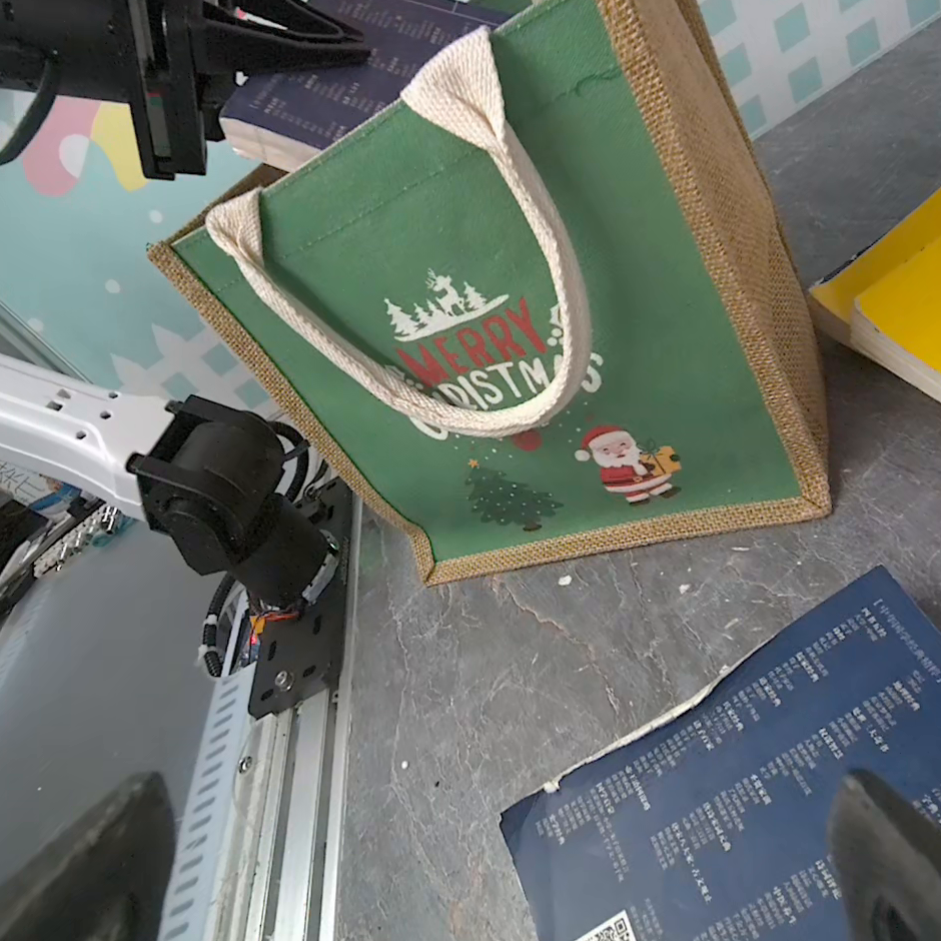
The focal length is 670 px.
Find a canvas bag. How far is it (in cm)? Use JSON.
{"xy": [510, 300], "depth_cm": 28.7}
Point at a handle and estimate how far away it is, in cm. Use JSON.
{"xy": [455, 96], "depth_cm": 23.2}
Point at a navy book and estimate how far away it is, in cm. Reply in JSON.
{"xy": [670, 851], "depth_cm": 24.9}
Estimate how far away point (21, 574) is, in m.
0.828
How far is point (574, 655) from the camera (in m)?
0.348
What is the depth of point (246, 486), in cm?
43.4
